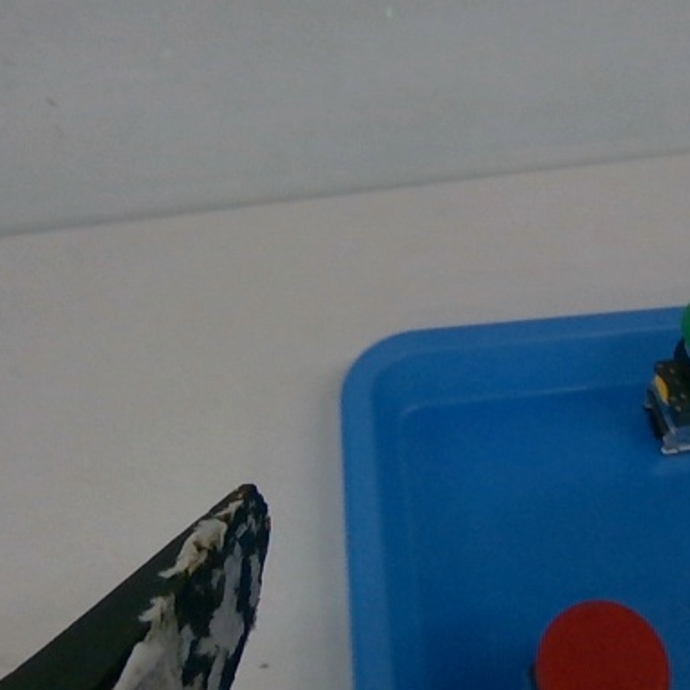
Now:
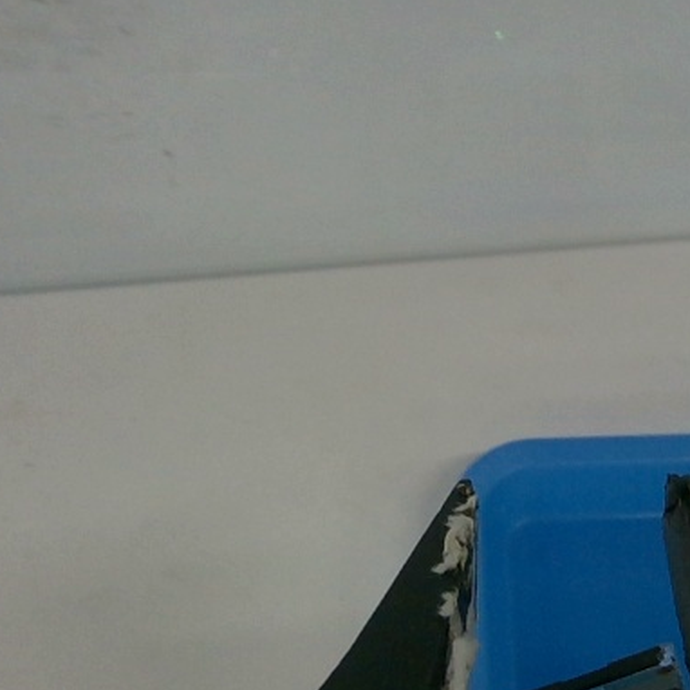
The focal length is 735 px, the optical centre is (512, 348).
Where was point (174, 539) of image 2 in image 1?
[84, 450]
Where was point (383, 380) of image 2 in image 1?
[281, 302]
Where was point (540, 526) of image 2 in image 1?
[431, 411]
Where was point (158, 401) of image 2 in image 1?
[60, 335]
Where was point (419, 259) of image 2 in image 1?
[312, 200]
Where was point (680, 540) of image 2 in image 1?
on the gripper
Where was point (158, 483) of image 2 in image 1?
[65, 404]
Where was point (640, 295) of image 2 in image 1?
[518, 218]
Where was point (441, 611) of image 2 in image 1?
on the gripper
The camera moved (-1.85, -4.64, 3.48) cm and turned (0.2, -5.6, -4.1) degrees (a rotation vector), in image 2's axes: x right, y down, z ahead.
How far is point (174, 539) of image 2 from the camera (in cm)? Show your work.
Match in image 1: (84, 450)
Lens distortion: small
Without the rotation = (84, 450) rotated by (-0.2, 5.6, 4.1) degrees = (169, 421)
Shift in y = 421 - 539 = -118 px
Pixels from centre = 421 - 348 = 73 px
Depth = (focal length · move down - pixels from centre · move ahead) / shift = (735 · (-4.64) - 73 · 3.48) / (-118) = (-3410.4 - 254.04) / (-118) = -3664.44 / (-118) = 31.1 cm
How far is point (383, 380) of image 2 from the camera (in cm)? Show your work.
Match in image 1: (281, 302)
Lens distortion: small
Without the rotation = (281, 302) rotated by (-0.2, 5.6, 4.1) degrees = (361, 292)
Shift in y = 292 - 380 = -88 px
Pixels from centre = 292 - 348 = -56 px
Depth = (focal length · move down - pixels from centre · move ahead) / shift = (735 · (-4.64) - (-56) · 3.48) / (-88) = (-3410.4 - (-194.88)) / (-88) = -3215.52 / (-88) = 36.5 cm
